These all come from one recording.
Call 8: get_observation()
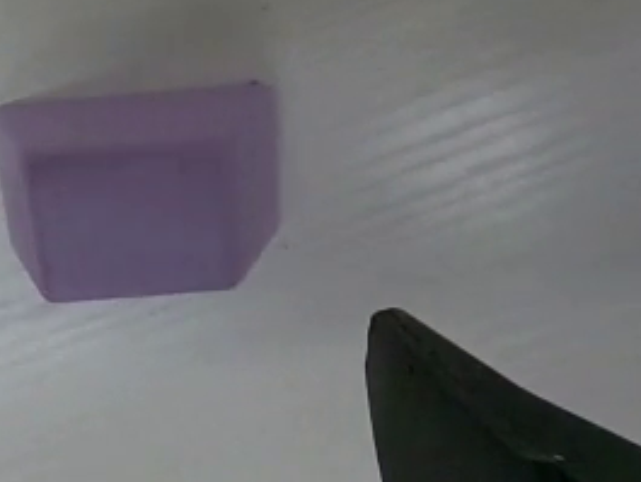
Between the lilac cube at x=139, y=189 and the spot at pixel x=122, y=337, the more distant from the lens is the spot at pixel x=122, y=337.
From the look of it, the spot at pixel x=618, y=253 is eight inches from the camera.
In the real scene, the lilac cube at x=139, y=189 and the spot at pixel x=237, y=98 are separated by one inch, point to point.
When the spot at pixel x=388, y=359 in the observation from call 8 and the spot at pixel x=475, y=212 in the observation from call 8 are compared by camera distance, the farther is the spot at pixel x=475, y=212 in the observation from call 8.
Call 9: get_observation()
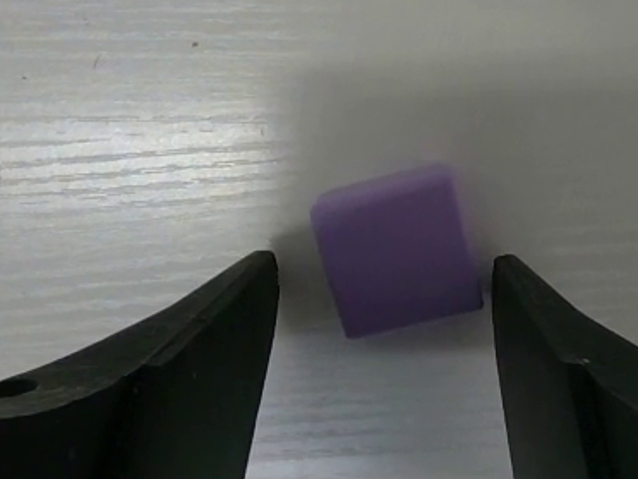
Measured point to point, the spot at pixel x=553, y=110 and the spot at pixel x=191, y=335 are three inches apart.
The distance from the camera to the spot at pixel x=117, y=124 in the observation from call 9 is six inches.
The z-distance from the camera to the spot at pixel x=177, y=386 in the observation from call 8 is eight inches.
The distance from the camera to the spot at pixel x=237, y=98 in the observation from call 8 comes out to seven inches.
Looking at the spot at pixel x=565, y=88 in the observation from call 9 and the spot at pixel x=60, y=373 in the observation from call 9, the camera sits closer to the spot at pixel x=60, y=373 in the observation from call 9.
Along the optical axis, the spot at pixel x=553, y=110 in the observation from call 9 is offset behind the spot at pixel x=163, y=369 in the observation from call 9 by two inches.
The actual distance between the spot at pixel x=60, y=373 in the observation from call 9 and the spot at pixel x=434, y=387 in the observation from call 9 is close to four inches.
